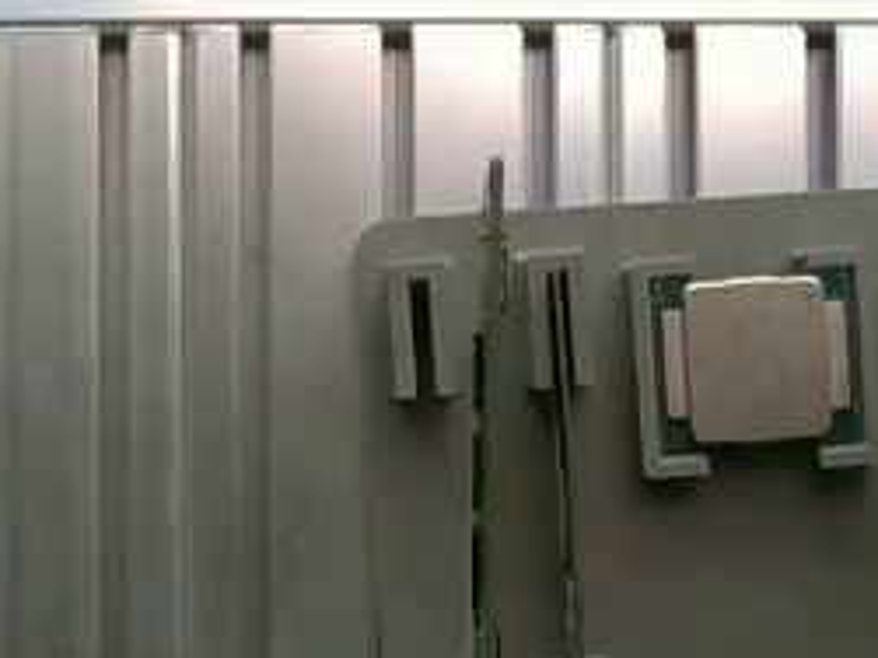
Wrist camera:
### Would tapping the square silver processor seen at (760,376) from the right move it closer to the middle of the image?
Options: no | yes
yes

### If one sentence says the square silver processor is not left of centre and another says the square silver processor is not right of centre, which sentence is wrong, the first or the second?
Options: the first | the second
the second

